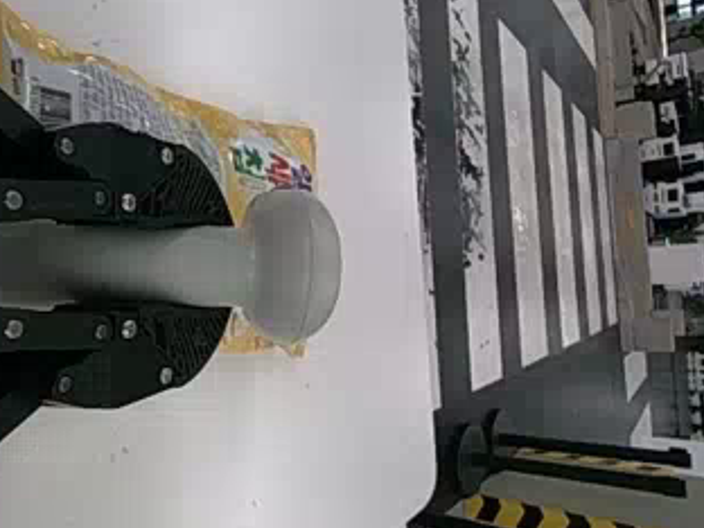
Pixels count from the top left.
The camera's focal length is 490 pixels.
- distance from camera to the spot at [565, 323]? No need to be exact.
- Somewhere near 380cm.
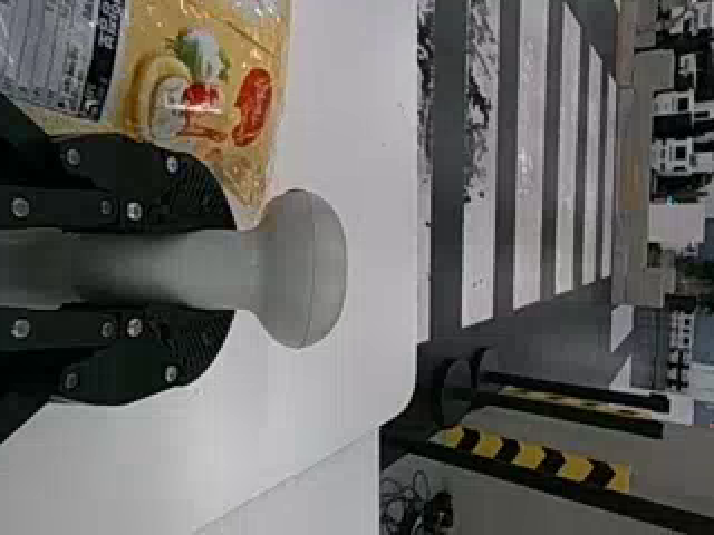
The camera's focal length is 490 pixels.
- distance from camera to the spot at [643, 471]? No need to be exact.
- Somewhere near 190cm.
